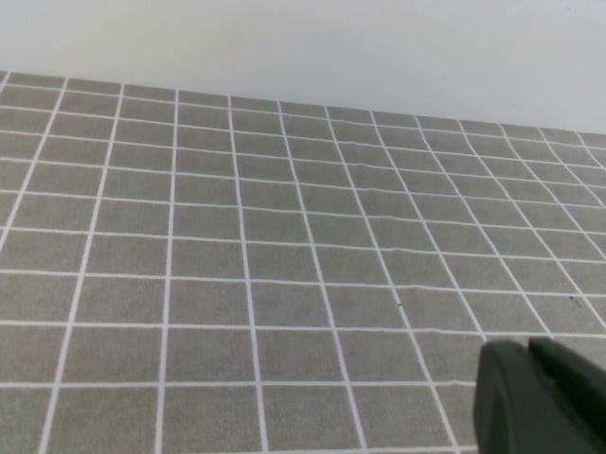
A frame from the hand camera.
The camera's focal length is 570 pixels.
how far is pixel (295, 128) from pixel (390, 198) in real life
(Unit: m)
roughly 0.123 m
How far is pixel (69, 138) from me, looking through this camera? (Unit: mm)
roughly 435 mm
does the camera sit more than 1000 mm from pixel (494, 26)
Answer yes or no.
no
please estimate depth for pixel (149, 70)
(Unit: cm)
roughly 52.4 cm
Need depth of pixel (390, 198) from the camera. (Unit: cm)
roughly 46.0 cm
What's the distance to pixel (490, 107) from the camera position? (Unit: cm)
roughly 61.0 cm
